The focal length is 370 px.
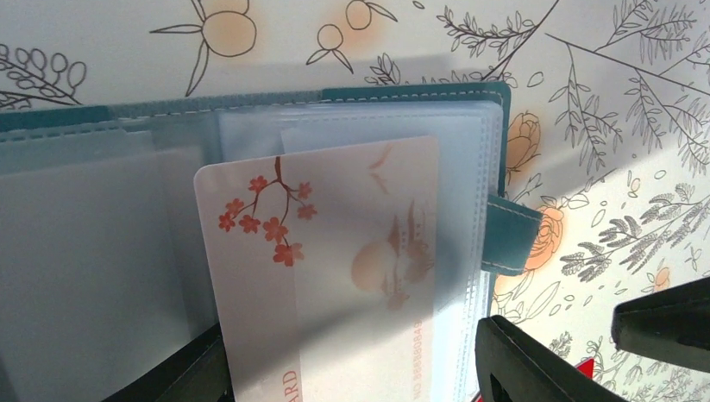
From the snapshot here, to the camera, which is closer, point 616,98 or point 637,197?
point 616,98

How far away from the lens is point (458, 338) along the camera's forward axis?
11.4 cm

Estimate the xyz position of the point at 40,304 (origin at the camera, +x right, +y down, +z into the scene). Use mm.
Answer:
(-64, 21, 76)

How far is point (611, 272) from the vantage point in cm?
16.5

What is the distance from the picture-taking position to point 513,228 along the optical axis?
10.6cm

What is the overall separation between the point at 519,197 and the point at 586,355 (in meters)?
0.11

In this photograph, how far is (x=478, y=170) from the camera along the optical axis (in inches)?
3.78

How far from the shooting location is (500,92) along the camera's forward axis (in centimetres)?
11.1

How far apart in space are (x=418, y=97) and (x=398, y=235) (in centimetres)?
3.8

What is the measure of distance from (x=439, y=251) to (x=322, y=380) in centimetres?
4.4

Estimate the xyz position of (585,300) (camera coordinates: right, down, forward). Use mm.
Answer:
(102, 44, 163)

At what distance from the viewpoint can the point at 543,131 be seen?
0.12 m

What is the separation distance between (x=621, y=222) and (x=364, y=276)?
0.13 meters

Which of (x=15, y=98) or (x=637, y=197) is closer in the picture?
(x=15, y=98)

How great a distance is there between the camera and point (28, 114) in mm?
69

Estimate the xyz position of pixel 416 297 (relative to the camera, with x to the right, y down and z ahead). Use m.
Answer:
(0.016, 0.026, 0.100)

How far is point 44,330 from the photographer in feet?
0.25

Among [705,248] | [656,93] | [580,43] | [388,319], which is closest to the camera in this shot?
[388,319]

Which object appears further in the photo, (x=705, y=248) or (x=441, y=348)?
(x=705, y=248)

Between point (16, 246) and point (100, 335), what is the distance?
2.5 centimetres

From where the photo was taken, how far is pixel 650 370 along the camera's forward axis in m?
0.21

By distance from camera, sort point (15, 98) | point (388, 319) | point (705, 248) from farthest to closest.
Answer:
point (705, 248) → point (388, 319) → point (15, 98)
